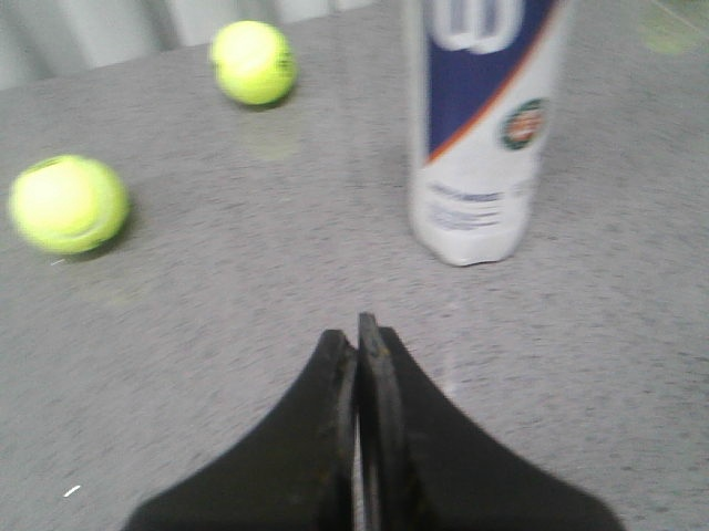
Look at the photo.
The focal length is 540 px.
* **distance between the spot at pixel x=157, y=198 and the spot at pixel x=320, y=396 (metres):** 0.385
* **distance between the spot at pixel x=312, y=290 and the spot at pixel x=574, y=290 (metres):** 0.165
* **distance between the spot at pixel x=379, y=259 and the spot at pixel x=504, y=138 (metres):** 0.136
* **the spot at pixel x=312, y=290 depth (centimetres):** 36.1
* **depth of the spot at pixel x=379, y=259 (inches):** 14.6
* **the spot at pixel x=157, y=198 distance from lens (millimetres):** 437
